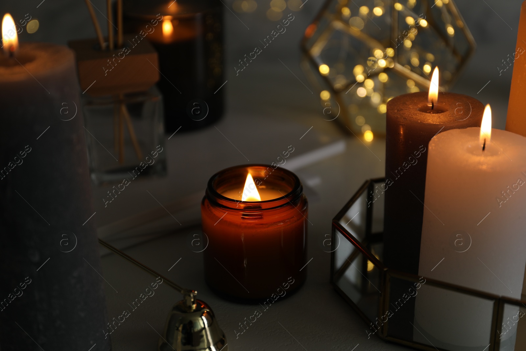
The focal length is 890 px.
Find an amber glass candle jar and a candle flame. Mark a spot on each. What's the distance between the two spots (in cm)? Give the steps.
Amber glass candle jar: at (254, 234), depth: about 58.2 cm
Candle flame: at (485, 127), depth: about 52.8 cm
Gap across the image: about 15.2 cm
Depth gap = 58.2 - 52.8 = 5.4 cm
Straight-line distance = sqrt(gap across the image^2 + depth gap^2) = sqrt(15.2^2 + 5.4^2) = 16.1 cm
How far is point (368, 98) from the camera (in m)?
0.856
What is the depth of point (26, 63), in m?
0.481
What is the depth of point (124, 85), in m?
0.737
